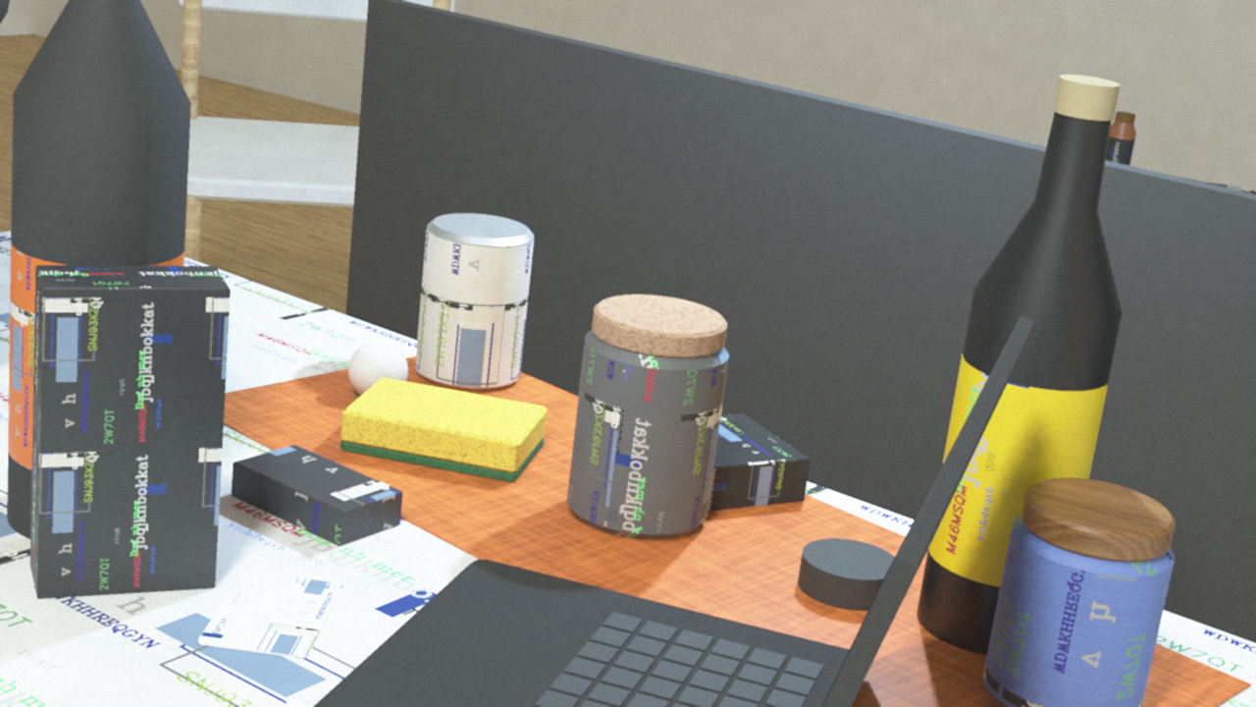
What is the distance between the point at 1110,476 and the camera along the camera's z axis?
1447 millimetres

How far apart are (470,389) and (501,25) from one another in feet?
1.84

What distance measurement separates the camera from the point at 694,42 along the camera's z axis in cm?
479.3

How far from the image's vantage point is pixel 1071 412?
94.6cm

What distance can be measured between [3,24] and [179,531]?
18.355ft

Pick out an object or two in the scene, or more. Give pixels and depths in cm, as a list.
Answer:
- bottle (1047, 376): 93.8 cm
- sponge (444, 429): 114.0 cm

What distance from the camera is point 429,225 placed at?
4.207 feet

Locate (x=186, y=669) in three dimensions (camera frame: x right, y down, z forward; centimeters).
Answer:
(-20.7, 14.8, 87.6)

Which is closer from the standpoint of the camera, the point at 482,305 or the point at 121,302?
the point at 121,302

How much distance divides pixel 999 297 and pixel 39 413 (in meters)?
0.48

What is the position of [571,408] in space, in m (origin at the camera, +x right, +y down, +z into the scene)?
(-0.039, 0.038, 1.280)

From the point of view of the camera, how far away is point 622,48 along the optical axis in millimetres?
4907

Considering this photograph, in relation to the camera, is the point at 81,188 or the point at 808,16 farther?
the point at 808,16

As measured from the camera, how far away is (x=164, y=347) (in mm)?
907

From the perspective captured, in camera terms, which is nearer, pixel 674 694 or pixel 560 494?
pixel 674 694

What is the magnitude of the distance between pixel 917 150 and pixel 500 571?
65.1 centimetres

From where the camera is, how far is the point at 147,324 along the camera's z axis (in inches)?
35.46

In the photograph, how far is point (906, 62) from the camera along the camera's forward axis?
450.4 centimetres
